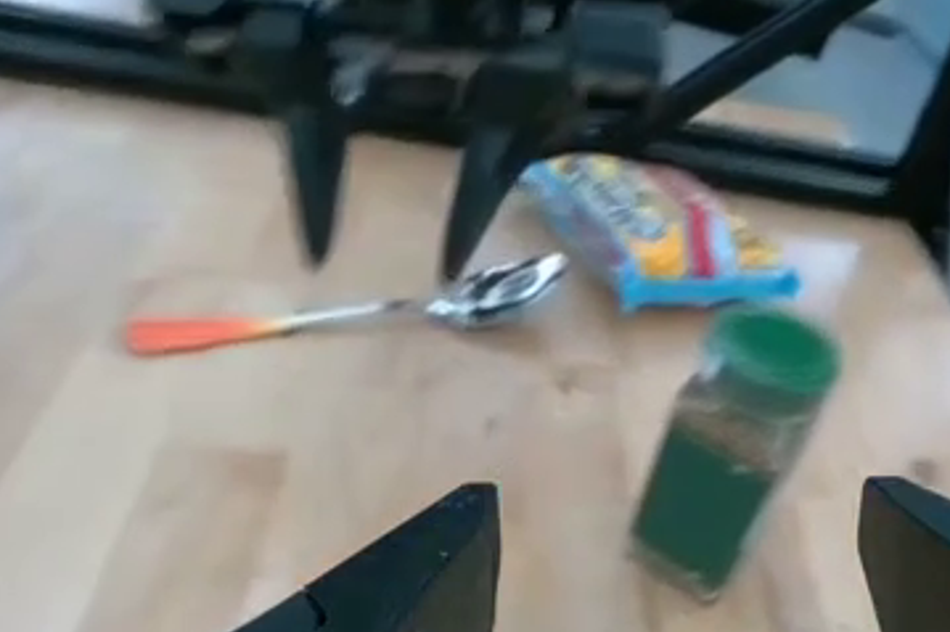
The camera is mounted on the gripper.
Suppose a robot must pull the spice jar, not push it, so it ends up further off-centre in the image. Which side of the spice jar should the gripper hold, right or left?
right

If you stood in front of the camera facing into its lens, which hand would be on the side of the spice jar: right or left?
left

